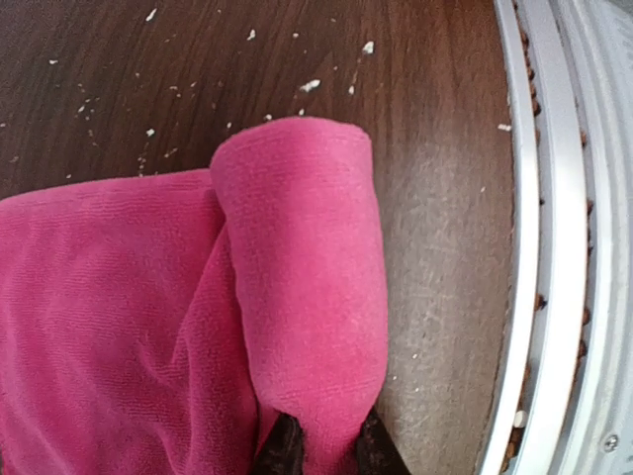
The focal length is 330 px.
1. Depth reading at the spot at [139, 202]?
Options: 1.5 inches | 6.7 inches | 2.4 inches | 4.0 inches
4.0 inches
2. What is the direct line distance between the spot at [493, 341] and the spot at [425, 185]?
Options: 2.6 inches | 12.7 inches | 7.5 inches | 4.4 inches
2.6 inches
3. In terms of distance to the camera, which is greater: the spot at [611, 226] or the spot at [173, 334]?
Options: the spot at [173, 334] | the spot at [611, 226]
the spot at [611, 226]
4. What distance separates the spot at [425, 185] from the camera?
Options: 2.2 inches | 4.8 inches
4.8 inches
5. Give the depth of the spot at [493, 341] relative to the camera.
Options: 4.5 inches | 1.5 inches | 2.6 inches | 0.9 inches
4.5 inches
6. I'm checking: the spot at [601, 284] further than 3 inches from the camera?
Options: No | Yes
Yes
